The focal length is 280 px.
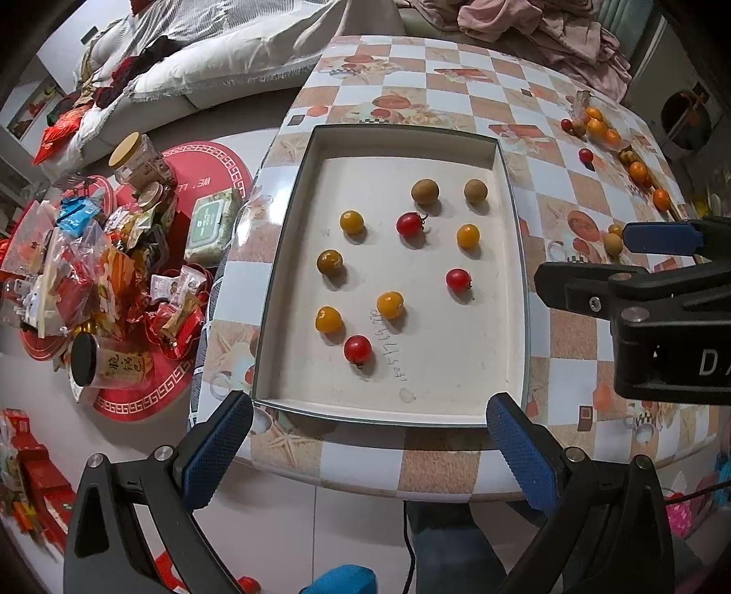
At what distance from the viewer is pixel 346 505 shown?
0.697 meters

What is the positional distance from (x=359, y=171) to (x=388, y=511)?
0.851m

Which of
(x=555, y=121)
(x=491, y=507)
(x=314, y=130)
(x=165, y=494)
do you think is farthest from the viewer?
(x=491, y=507)

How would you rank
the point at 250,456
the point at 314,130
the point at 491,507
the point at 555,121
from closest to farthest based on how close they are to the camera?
1. the point at 250,456
2. the point at 314,130
3. the point at 555,121
4. the point at 491,507

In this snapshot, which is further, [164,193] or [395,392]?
[164,193]

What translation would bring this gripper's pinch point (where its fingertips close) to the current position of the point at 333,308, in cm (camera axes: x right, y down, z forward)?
(-2.8, -3.8, 9.8)

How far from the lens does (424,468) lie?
0.668ft

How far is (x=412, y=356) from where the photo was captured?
22.7 cm

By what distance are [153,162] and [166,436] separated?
0.876m

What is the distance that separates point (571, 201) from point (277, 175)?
0.359 metres

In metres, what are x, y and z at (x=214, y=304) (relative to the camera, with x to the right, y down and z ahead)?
(-0.158, -0.007, 0.258)

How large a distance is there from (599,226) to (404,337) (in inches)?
11.43

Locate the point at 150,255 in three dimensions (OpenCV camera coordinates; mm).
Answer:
(-426, -111, 423)

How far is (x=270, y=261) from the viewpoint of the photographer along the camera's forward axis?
262mm

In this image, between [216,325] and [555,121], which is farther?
[555,121]

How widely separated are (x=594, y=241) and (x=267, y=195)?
15.22 inches

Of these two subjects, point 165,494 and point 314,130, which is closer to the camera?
point 165,494

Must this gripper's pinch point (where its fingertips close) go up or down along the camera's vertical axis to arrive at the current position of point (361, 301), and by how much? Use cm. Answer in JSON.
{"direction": "up", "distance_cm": 4.4}

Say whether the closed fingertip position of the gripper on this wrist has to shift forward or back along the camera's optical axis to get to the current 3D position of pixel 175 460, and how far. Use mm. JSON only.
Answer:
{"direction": "back", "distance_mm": 71}

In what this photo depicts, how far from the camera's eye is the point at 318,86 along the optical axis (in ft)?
1.103

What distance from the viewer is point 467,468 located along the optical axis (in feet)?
0.658

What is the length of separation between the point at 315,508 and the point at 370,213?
0.836 m

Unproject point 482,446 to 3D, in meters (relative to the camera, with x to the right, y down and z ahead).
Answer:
(0.095, 0.113, 0.204)

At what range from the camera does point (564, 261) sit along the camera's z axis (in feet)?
0.805

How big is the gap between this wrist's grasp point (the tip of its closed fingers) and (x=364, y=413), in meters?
0.092

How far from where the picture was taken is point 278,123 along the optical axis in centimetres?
103.2

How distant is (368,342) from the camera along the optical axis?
8.64 inches
